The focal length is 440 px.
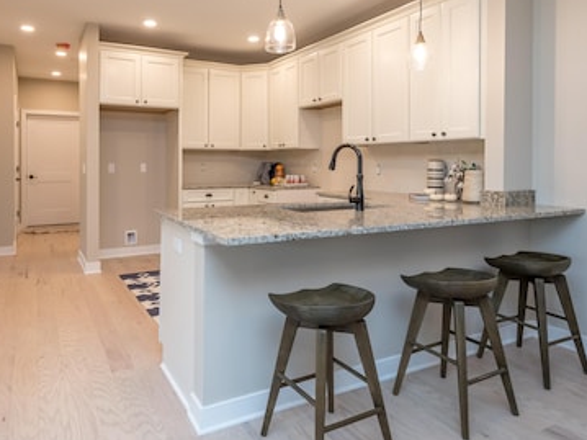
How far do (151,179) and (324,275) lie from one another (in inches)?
151

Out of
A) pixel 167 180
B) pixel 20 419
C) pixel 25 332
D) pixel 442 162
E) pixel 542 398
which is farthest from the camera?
pixel 167 180

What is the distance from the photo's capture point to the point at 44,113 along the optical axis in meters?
6.85

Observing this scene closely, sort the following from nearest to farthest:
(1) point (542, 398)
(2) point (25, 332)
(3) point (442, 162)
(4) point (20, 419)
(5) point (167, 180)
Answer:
(4) point (20, 419) < (1) point (542, 398) < (2) point (25, 332) < (3) point (442, 162) < (5) point (167, 180)

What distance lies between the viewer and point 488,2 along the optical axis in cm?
306

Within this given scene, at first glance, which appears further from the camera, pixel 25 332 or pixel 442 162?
pixel 442 162

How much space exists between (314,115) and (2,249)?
423 centimetres

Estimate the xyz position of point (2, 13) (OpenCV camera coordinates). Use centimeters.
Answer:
(-284, -200, 381)

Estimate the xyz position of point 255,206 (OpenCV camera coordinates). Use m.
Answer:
(-0.25, -0.09, 2.78)

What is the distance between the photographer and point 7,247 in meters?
5.29

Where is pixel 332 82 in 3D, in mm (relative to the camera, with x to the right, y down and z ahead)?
(381, -1416, 4470)

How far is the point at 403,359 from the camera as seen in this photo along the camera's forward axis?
246cm

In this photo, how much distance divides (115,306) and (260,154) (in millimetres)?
3147

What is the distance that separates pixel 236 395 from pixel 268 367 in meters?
0.20

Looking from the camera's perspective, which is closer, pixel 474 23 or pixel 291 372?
pixel 291 372

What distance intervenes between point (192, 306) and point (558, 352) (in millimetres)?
2448

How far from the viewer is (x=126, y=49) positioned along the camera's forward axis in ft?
14.5

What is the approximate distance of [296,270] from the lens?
229 centimetres

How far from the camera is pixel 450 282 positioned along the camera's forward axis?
219cm

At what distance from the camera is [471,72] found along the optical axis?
10.6 feet

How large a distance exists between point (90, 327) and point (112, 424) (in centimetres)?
127

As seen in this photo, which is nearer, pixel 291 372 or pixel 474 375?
pixel 291 372

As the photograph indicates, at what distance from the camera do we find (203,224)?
1.94m
